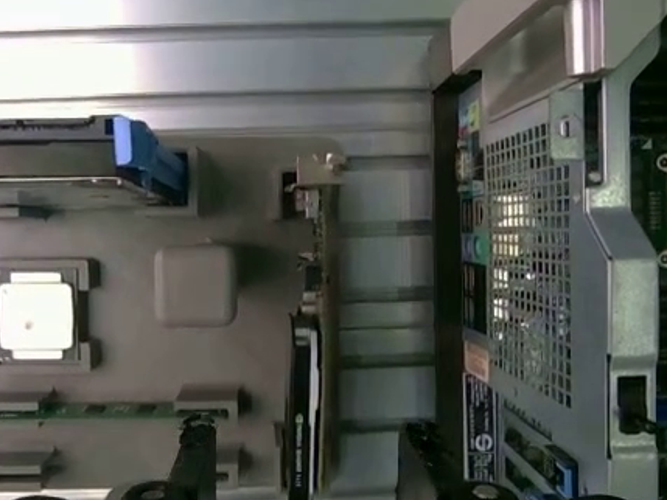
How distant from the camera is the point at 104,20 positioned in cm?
35.2

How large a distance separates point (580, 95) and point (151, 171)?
160 mm

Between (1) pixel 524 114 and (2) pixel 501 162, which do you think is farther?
(2) pixel 501 162

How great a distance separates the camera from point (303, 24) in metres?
0.363

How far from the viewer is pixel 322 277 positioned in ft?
0.938

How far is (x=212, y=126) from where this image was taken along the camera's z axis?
1.184ft

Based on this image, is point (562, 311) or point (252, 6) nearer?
point (562, 311)

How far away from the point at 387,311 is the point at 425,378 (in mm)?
47

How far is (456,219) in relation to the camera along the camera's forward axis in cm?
35.7

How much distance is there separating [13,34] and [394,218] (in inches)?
9.94

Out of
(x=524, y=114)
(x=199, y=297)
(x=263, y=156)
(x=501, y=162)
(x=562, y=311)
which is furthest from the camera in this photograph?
(x=263, y=156)

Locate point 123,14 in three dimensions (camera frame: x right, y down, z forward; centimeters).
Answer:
(-12.4, -14.0, 35.3)

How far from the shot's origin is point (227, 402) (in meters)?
0.336

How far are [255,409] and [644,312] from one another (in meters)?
0.225

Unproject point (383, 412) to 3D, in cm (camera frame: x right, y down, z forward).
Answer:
(3.0, 9.9, 37.6)

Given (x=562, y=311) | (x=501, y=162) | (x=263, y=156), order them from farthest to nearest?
(x=263, y=156) > (x=501, y=162) > (x=562, y=311)

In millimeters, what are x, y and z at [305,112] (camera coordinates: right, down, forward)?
(-17, -82, 367)

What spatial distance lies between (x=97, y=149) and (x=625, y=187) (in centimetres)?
18.4

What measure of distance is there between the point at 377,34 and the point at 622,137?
18.7 cm

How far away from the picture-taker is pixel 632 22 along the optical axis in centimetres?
21.0

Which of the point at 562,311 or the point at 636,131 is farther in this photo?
the point at 636,131

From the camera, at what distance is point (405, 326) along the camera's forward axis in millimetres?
376

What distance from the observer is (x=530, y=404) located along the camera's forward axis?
27.1cm
